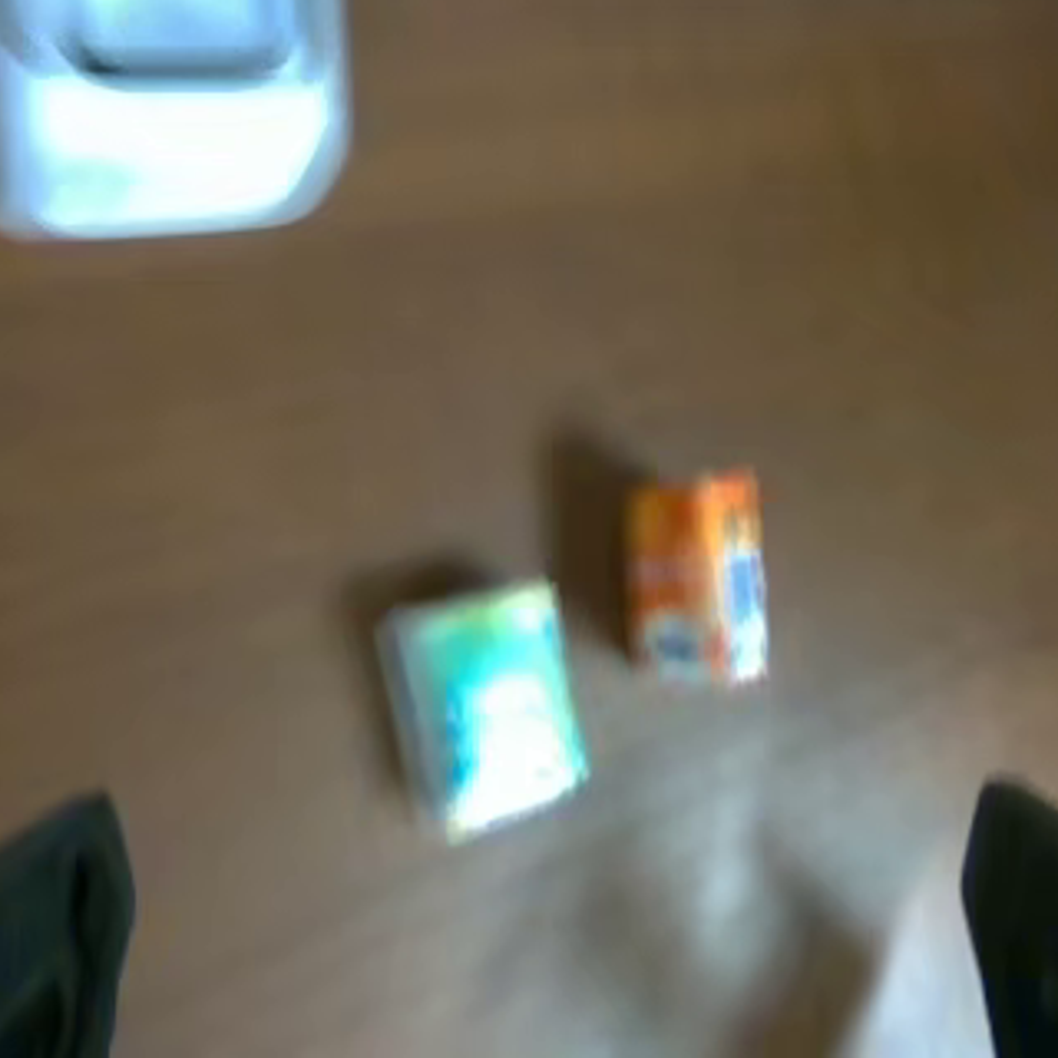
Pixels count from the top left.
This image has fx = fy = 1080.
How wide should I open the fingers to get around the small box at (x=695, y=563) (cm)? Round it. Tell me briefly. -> Somewhere near 5 cm.
